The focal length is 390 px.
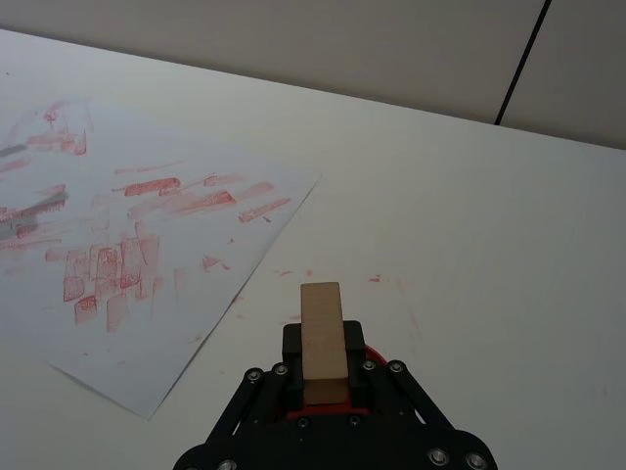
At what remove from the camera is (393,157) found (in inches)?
13.85

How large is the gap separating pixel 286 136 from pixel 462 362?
0.807ft

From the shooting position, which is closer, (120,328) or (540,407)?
(540,407)

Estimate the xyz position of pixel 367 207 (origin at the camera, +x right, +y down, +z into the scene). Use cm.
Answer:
(4.2, -2.3, 31.0)

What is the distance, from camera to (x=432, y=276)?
269 mm

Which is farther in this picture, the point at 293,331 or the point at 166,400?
the point at 166,400

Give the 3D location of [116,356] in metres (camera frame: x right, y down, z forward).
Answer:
(-0.117, 0.072, 0.226)

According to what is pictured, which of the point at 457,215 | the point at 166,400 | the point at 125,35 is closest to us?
the point at 166,400

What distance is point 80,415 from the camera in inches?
8.09

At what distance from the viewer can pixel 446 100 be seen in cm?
40.5

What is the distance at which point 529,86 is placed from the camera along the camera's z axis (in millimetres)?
373

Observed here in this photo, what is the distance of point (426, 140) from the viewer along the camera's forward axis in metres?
0.37

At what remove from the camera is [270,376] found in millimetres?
143

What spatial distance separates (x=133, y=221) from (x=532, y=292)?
293 millimetres

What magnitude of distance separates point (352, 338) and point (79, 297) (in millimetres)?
193

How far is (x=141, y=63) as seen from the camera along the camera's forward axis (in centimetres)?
44.5

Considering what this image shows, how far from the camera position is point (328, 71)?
0.42 m

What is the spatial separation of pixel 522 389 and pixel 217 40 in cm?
43.9

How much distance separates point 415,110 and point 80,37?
42.2 cm

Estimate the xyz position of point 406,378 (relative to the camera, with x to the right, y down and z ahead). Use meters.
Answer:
(0.033, 0.052, 0.139)

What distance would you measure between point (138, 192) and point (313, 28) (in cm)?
24.3

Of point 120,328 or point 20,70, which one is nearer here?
point 120,328

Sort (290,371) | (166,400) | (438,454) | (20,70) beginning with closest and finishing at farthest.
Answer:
(438,454) → (290,371) → (166,400) → (20,70)
